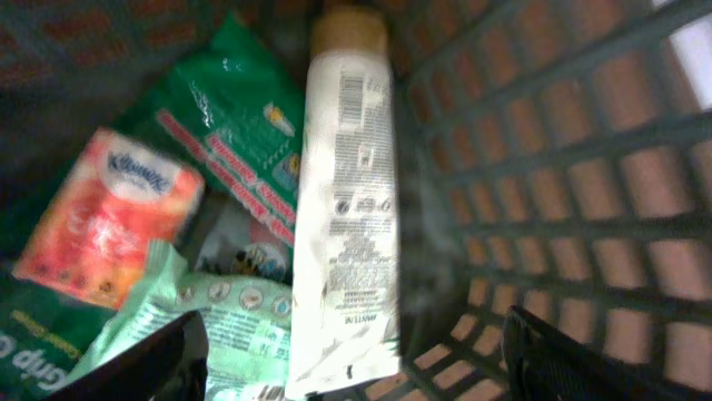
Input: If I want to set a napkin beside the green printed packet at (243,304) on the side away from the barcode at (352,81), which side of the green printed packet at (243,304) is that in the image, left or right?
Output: Left
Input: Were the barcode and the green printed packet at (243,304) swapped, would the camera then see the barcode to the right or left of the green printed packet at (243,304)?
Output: Left
